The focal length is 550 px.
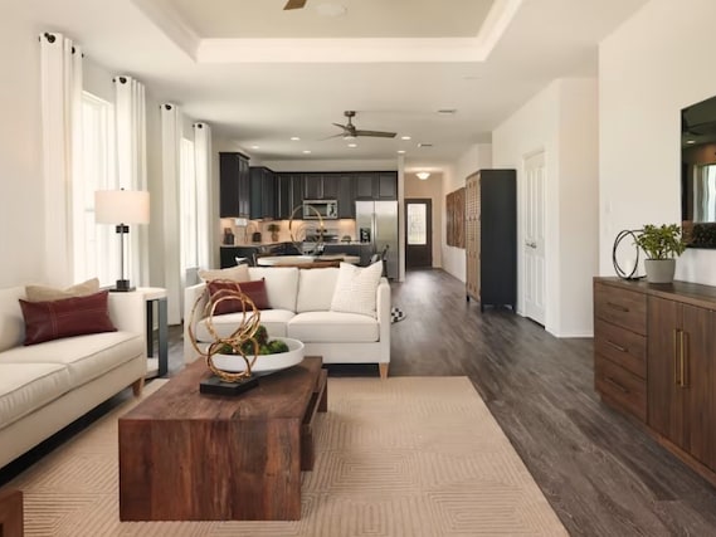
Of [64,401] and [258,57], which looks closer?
[64,401]

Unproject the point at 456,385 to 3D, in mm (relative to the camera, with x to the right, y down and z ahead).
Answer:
(716, 856, 4048)

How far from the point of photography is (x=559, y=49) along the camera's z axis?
15.8 ft

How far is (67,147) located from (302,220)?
26.9 ft

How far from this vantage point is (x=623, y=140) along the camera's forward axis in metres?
4.22

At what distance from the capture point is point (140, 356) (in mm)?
3725

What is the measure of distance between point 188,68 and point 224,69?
34cm

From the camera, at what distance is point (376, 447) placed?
288 centimetres

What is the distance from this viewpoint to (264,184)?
1126 cm

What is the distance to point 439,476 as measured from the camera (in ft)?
8.37

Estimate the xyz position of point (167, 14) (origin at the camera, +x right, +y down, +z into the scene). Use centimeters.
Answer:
(-152, -204, 436)

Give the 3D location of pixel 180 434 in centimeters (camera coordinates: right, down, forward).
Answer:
(-69, 64, 210)

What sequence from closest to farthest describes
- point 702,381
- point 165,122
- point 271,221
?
point 702,381 → point 165,122 → point 271,221

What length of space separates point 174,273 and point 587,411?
4.95m

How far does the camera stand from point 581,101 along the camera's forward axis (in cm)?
576

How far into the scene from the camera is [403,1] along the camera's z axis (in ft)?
14.1

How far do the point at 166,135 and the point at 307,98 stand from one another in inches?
68.2

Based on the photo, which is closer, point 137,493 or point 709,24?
point 137,493

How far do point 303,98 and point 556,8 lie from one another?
3.21 metres

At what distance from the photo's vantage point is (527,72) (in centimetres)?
550

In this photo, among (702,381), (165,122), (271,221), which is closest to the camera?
(702,381)

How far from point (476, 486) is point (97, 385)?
84.5 inches
